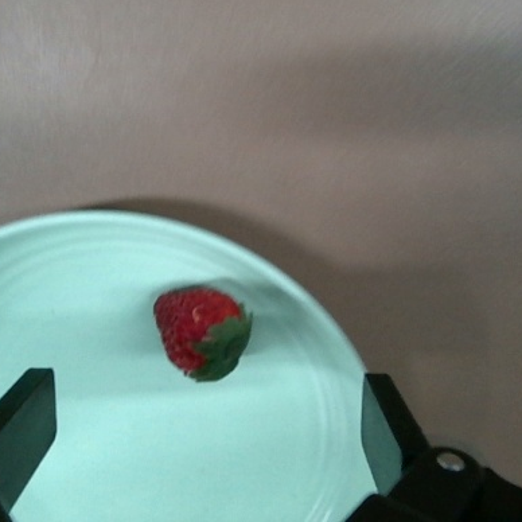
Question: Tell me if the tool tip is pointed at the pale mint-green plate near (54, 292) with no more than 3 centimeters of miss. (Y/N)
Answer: N

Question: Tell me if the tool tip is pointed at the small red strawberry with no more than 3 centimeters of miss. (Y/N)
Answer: Y

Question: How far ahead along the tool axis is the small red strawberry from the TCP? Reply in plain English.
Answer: 1.7 centimeters more.

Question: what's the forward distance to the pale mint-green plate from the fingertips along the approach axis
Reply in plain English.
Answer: 4.0 centimeters or so.

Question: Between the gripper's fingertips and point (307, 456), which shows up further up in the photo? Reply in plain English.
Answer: In the photo, the gripper's fingertips appear further up.

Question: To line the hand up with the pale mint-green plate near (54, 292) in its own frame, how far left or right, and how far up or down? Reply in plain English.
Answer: The gripper should go 6.3 centimeters left and 2.5 centimeters up.

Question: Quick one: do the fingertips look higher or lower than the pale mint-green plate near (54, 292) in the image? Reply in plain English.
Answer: The fingertips are lower in the image.

